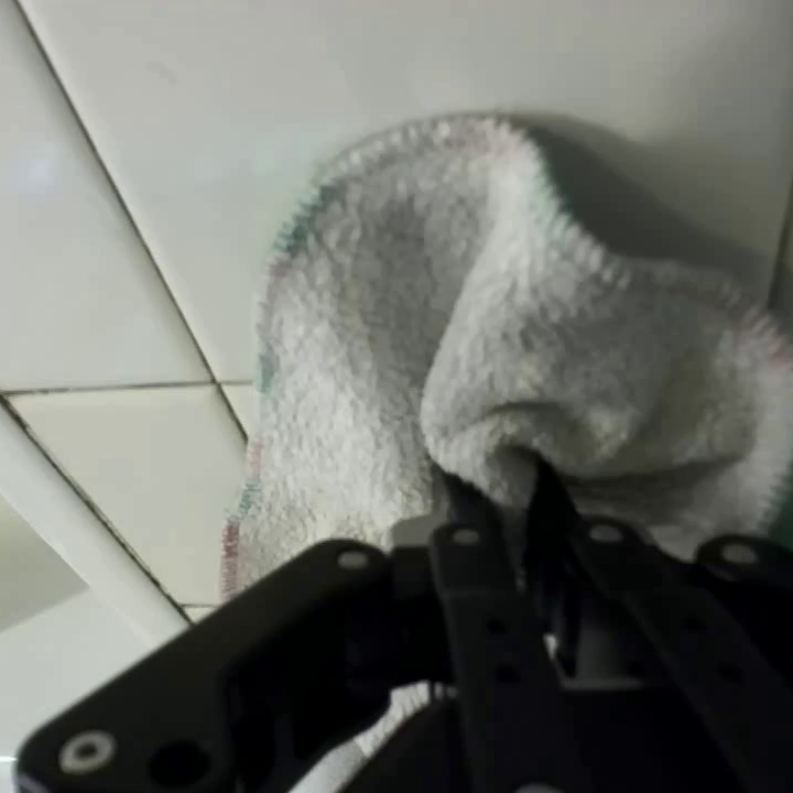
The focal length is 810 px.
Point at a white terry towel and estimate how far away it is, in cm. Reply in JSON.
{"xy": [520, 352], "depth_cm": 13.9}
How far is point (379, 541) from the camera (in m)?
0.158
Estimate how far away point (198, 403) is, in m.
0.192
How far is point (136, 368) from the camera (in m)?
0.185
